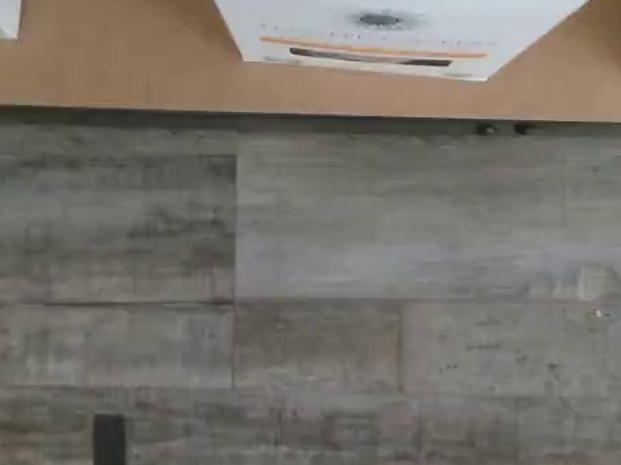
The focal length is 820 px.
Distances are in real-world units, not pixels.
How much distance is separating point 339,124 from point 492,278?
125 mm

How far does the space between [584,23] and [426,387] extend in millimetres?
215

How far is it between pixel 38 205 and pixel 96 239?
0.129 feet

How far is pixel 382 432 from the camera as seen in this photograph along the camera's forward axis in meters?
0.478

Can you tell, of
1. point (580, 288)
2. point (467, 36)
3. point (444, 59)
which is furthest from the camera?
point (580, 288)

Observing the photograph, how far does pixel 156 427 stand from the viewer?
47.9 cm

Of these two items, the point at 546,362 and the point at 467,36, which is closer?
the point at 467,36

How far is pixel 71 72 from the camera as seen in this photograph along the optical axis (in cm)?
40.3

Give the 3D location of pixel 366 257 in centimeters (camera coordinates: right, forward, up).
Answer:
(3.2, 47.7, -1.4)

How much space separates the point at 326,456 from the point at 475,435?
8.6 cm

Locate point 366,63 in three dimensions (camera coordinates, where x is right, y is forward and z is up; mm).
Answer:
(25, 373, 77)

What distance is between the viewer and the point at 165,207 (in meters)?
0.477

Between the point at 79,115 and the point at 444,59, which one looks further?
the point at 79,115

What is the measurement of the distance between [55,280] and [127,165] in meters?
0.079

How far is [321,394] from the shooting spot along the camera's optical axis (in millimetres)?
477

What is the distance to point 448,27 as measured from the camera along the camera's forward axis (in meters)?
0.293

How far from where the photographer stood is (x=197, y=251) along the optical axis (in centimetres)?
47.7

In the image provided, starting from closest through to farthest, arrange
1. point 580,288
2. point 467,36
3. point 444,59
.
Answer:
point 467,36 < point 444,59 < point 580,288

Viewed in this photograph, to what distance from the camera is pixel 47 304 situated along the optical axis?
0.478m

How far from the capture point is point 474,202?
0.476m

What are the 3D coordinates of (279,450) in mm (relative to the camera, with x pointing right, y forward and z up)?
(-18, 478, -126)

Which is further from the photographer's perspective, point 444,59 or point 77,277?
point 77,277

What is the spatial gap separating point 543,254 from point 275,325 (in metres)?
0.159
